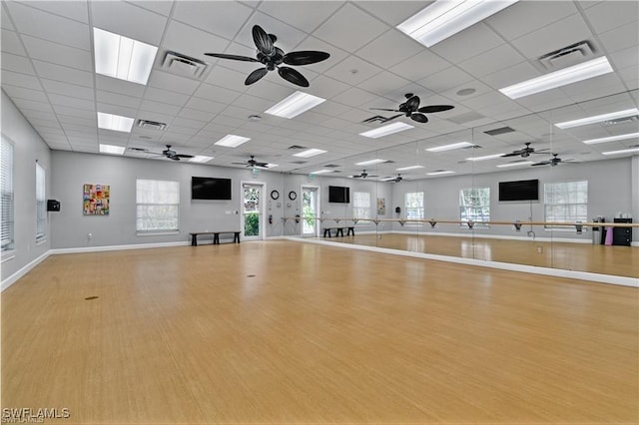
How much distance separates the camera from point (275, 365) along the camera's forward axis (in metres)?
2.17

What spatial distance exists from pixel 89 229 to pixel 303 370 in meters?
10.1

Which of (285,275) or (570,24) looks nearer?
(570,24)

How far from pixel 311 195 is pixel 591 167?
31.6 feet

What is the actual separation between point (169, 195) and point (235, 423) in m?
10.6

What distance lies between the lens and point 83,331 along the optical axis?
2826mm

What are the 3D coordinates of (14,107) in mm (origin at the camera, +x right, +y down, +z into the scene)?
(-5497, -1898, 5188)

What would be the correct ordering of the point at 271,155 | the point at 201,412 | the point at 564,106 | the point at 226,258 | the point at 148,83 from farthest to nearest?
1. the point at 271,155
2. the point at 226,258
3. the point at 564,106
4. the point at 148,83
5. the point at 201,412

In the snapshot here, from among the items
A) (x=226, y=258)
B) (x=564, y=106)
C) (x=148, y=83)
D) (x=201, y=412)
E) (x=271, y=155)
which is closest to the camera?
(x=201, y=412)

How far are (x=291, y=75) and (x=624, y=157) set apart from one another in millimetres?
6650

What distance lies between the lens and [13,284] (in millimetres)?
4762

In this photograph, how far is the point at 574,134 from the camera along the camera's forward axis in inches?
251

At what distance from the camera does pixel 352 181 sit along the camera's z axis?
11102 millimetres

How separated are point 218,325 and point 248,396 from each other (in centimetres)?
132

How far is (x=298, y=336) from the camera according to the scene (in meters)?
2.70

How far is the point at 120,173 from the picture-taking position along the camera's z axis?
32.0 ft

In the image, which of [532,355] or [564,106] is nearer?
[532,355]

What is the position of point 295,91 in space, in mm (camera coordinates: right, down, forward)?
(-409, -2030, 4816)

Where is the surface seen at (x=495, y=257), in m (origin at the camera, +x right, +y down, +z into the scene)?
(3.98, 1.03, 6.50)

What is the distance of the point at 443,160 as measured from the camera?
8648 millimetres

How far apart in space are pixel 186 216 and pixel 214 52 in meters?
8.43

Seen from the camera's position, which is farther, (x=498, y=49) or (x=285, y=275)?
(x=285, y=275)

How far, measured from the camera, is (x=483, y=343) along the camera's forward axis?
2539 mm
